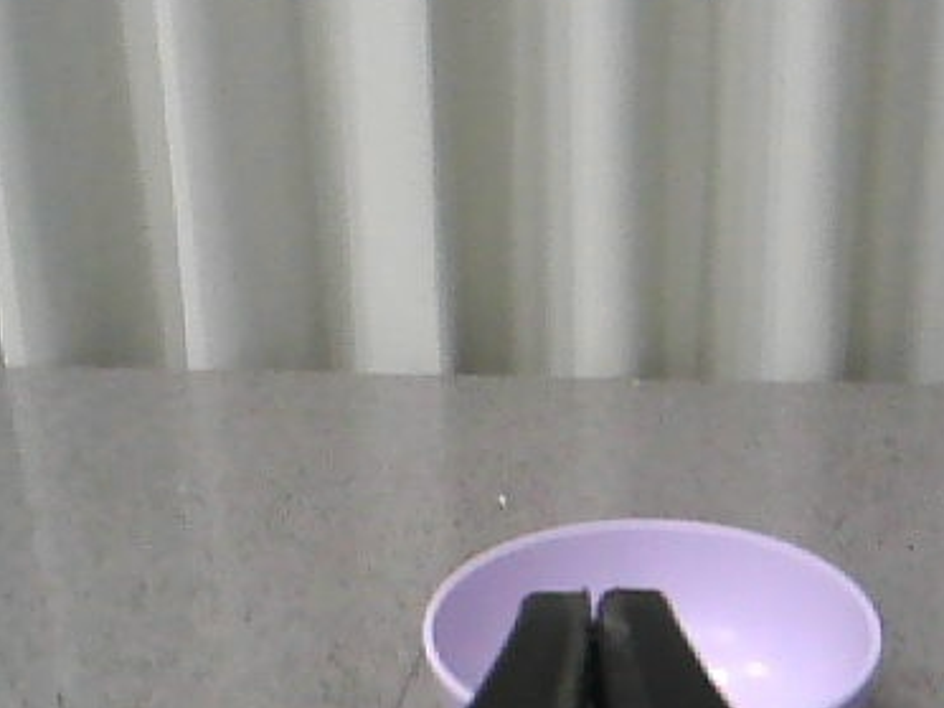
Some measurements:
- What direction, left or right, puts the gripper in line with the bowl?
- Right.
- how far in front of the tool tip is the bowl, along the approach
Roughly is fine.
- 244 mm.
